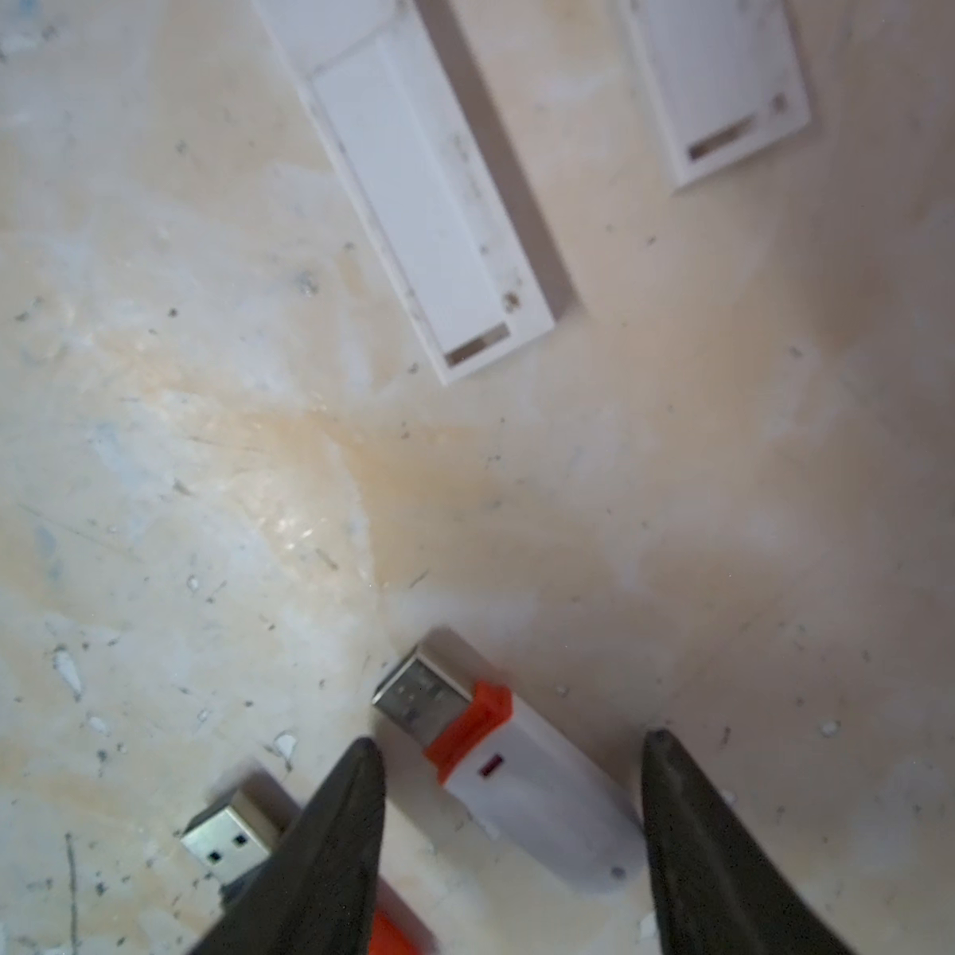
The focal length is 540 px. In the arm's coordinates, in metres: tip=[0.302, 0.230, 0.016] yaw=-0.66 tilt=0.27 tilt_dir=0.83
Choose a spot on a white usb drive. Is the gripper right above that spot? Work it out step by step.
White usb drive: at (530, 781)
Where the gripper would land: (513, 764)
Gap right in the picture ≈ 0.003 m
Gap up in the picture ≈ 0.000 m
Picture right, in the arm's axes = (cos(yaw), sin(yaw)) = (cos(-0.66), sin(-0.66)) = (0.790, -0.613)
Picture up, in the arm's axes = (-sin(yaw), cos(yaw)) = (0.613, 0.790)
Move = gap right × picture right + gap up × picture up = 0.003 × (0.790, -0.613) + 0.000 × (0.613, 0.790) = (0.002, -0.002) m
New position = tip + move = (0.302, 0.230) + (0.002, -0.002) = (0.304, 0.228) m
Distance to move = √(0.002² + (-0.002)²) = 0.003 m
Lined up (within 0.02 m)? 0.003 < 0.02, so yes
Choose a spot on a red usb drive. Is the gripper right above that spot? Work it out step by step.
Red usb drive: at (228, 835)
Where the gripper would land: (513, 764)
Gap right in the picture ≈ -0.051 m
Gap up in the picture ≈ -0.011 m
Picture right, in the arm's axes = (cos(yaw), sin(yaw)) = (cos(-0.66), sin(-0.66)) = (0.790, -0.613)
Picture up, in the arm's axes = (-sin(yaw), cos(yaw)) = (0.613, 0.790)
Move = gap right × picture right + gap up × picture up = -0.051 × (0.790, -0.613) + (-0.011) × (0.613, 0.790) = (-0.047, 0.023) m
New position = tip + move = (0.302, 0.230) + (-0.047, 0.023) = (0.255, 0.253) m
Distance to move = √((-0.047)² + 0.023²) = 0.052 m
Lined up (within 0.02 m)? 0.052 ≥ 0.02, so no
